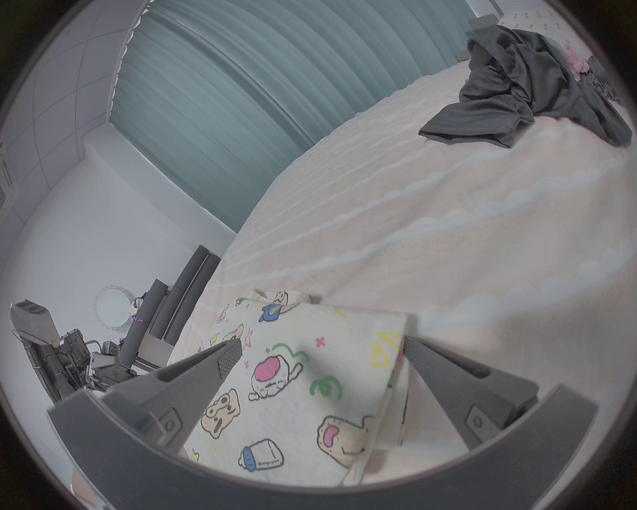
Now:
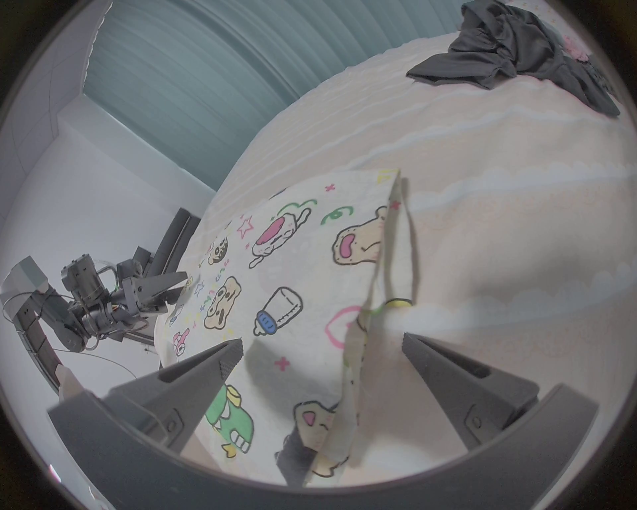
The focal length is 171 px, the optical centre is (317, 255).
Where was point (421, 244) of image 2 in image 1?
hidden
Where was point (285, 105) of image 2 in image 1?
[300, 151]
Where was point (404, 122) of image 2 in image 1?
[419, 200]
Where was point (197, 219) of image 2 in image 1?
[216, 258]
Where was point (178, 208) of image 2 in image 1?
[198, 245]
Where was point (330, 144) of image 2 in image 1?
[342, 216]
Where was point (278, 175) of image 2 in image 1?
[292, 243]
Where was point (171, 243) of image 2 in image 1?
[188, 278]
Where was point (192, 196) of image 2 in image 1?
[212, 234]
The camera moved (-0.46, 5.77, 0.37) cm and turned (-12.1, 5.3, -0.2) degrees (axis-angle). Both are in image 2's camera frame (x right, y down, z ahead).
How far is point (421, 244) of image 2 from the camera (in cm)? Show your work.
In image 1: hidden, so can't triangulate
Estimated depth ≈ 9.1 cm
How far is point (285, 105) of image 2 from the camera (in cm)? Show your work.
In image 1: (300, 151)
Lens distortion: too large to triangulate
Estimated depth ≈ 109.0 cm
